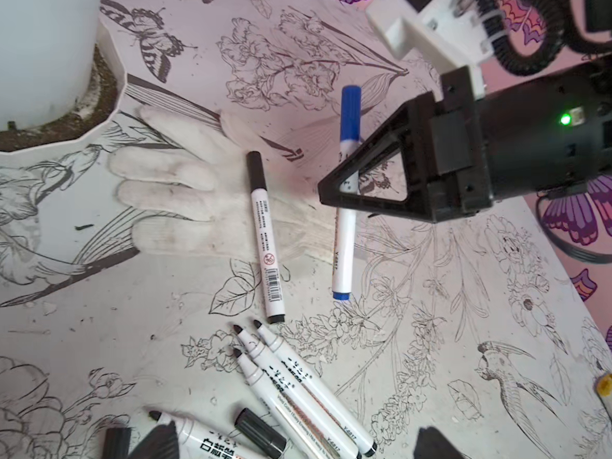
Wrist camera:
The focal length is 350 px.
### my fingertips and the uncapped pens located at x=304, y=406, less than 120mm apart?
no

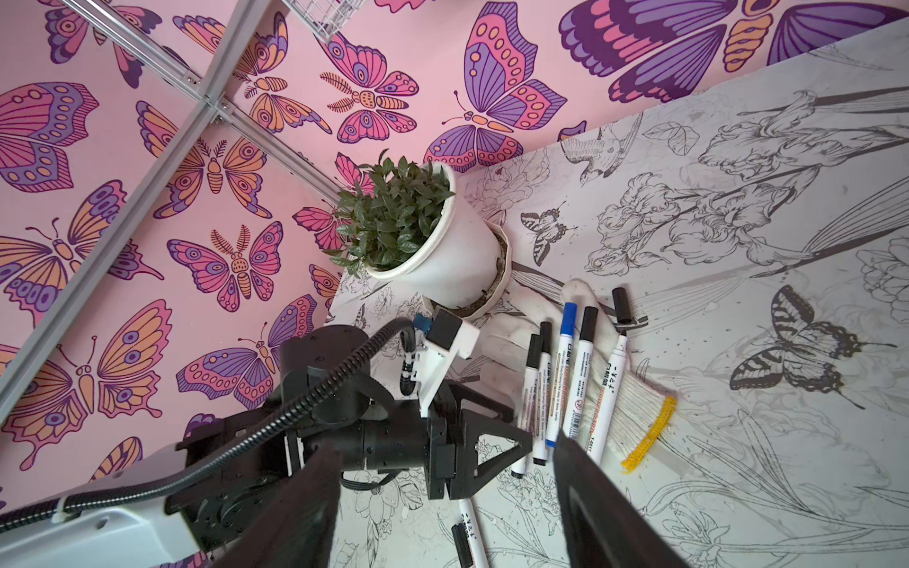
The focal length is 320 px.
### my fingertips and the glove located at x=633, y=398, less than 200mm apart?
no

